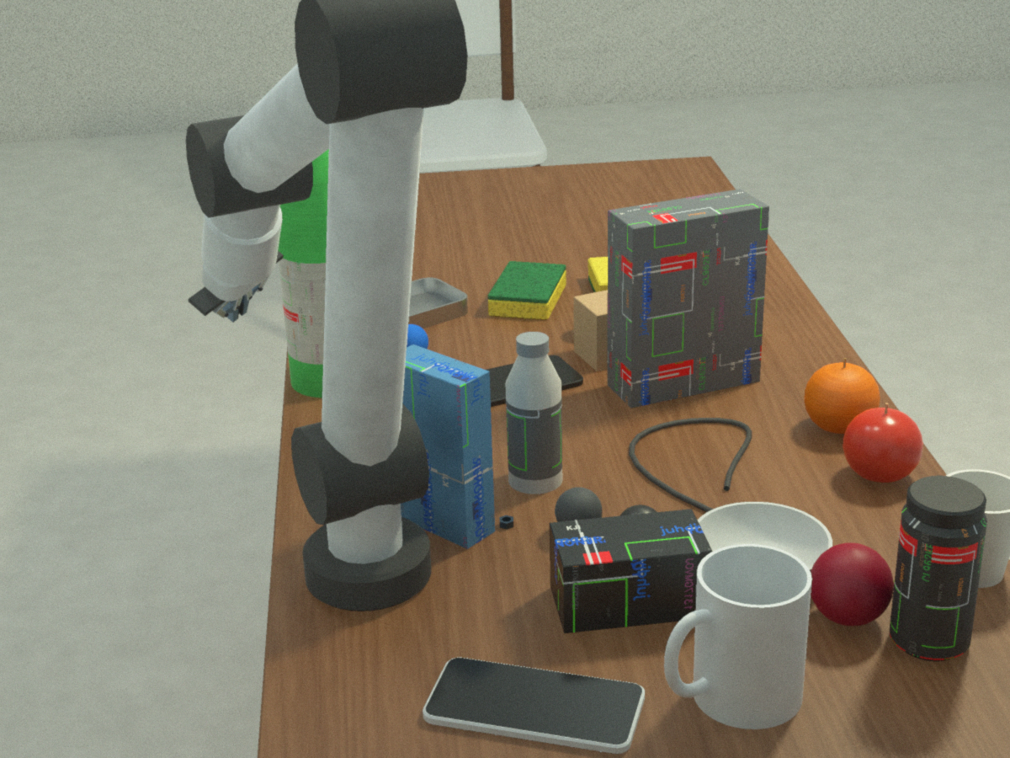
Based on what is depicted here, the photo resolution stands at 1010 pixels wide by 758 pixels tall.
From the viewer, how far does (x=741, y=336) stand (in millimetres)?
1568

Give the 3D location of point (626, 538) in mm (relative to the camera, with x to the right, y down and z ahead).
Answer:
(99, 130, 1208)

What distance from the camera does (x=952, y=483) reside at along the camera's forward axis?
1134 mm

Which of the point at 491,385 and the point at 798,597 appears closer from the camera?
the point at 798,597

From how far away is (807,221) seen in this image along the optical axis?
12.667 ft

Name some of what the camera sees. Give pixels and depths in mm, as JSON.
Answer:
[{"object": "box", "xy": [625, 569], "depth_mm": 1184}]

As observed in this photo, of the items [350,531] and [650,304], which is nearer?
[350,531]

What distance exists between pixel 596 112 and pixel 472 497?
3.66 meters

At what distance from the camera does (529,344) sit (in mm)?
1348

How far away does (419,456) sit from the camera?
121.3 centimetres

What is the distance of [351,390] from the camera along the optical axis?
1.14 meters

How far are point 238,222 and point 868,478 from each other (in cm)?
62.9

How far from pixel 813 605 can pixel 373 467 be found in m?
0.38

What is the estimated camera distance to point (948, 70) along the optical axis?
5.00 metres

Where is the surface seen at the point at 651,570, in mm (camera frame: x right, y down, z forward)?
(118, 153, 1188)

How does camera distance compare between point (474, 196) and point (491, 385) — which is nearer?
point (491, 385)

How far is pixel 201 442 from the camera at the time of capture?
2.87 m

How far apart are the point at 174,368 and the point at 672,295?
6.150 feet
